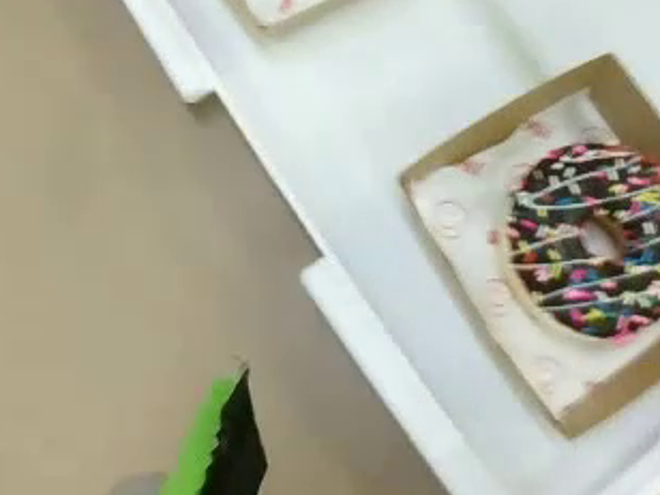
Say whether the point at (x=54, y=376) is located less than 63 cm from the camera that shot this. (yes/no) Yes.
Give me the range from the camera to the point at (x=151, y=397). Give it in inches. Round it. 14 in.
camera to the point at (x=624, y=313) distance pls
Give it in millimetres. 329 mm.
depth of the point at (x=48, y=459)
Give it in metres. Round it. 0.36 m.
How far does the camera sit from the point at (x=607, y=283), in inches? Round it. 13 in.
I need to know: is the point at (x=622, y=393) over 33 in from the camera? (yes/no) No.
